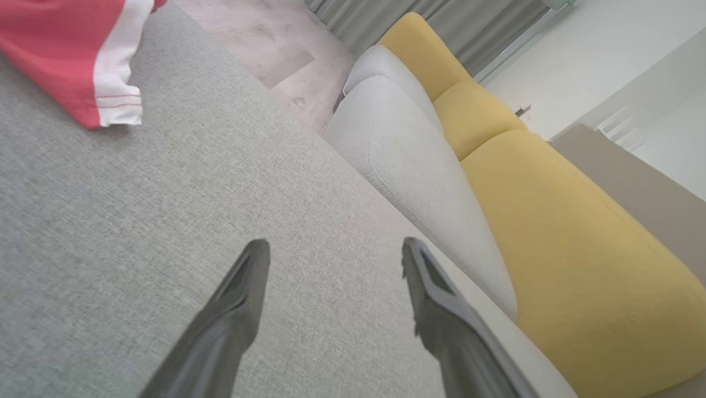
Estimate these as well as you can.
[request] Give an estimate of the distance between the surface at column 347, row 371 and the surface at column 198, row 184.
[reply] It comes to 15.3 centimetres.
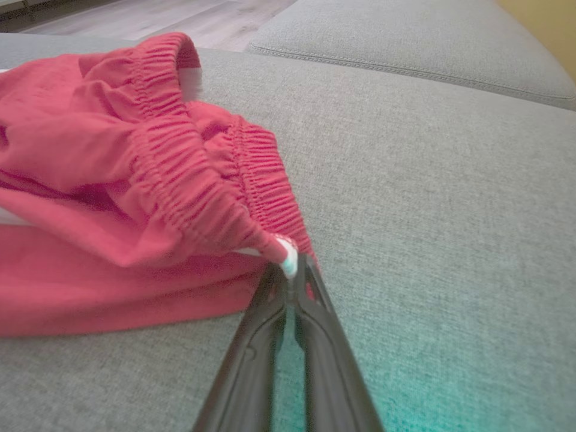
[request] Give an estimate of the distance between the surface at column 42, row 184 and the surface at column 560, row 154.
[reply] It comes to 28.5 centimetres.
